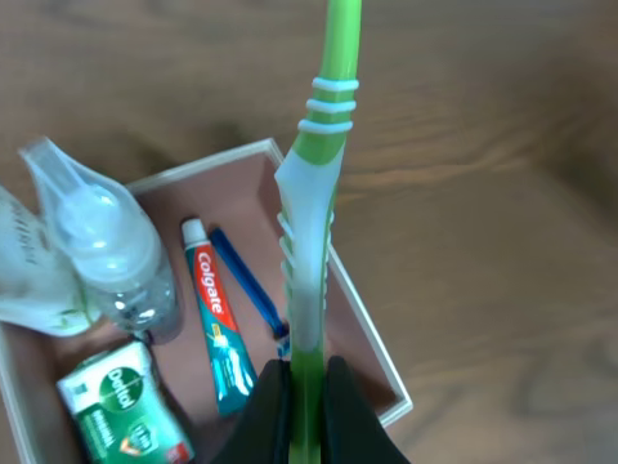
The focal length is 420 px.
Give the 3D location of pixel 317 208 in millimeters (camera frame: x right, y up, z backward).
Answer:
(2, 5, -85)

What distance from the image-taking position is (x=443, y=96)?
0.457 m

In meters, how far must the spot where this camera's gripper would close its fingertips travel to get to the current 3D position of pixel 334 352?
0.251

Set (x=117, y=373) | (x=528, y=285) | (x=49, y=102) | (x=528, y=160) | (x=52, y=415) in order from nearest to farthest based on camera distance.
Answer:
(x=52, y=415)
(x=117, y=373)
(x=49, y=102)
(x=528, y=285)
(x=528, y=160)

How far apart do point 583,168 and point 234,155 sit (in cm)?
39.7

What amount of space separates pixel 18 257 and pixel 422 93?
15.97 inches

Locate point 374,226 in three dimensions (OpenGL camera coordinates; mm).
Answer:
(59, 5, -384)

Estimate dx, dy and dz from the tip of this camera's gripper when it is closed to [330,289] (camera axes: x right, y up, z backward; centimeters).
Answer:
(1.8, -0.5, -19.3)

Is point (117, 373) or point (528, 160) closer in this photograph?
point (117, 373)

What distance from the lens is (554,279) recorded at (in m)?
0.406

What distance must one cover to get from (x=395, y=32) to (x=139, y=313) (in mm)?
416

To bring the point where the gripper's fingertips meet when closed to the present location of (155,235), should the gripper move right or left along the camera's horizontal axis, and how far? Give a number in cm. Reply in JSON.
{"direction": "left", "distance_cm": 7.7}

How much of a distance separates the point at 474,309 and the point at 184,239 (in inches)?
10.18

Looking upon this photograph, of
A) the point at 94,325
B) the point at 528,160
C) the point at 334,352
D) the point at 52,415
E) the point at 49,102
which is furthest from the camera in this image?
the point at 528,160

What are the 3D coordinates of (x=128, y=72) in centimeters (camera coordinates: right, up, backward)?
(-17.0, 14.9, -38.5)

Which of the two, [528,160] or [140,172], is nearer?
[140,172]

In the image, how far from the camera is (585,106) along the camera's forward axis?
0.499 meters

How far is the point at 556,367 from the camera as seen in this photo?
0.375 metres

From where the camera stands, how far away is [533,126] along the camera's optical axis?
470mm

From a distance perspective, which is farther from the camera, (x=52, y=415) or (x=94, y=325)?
(x=94, y=325)

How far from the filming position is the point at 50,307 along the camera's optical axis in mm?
205

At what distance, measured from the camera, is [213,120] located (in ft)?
1.270

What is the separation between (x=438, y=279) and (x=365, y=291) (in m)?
0.072

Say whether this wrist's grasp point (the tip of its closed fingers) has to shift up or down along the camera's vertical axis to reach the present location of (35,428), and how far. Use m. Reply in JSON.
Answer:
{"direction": "down", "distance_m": 0.069}

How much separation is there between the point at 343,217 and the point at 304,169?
0.982 feet

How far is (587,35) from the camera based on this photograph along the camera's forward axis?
54.7cm

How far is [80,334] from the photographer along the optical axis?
0.972 ft
